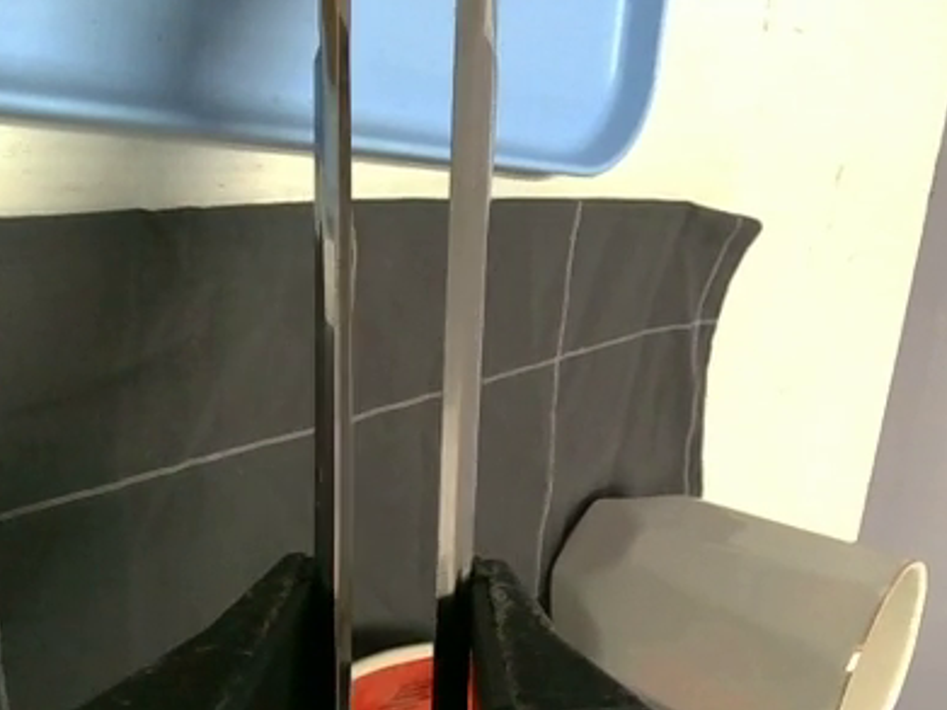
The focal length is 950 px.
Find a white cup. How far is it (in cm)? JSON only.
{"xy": [747, 621], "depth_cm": 29.6}
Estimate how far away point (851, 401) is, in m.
0.57
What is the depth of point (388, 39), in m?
0.22
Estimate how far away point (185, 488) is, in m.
0.22
